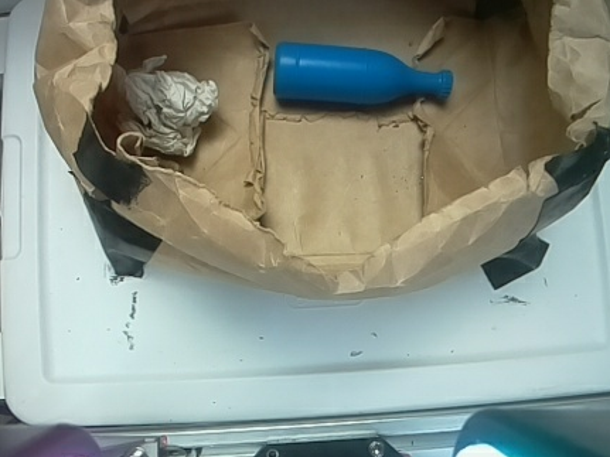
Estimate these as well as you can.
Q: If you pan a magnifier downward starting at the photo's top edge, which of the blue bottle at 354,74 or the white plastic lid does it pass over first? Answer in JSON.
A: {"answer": "the blue bottle"}
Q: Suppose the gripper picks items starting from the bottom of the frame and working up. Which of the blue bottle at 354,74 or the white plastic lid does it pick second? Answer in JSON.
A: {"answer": "the blue bottle"}
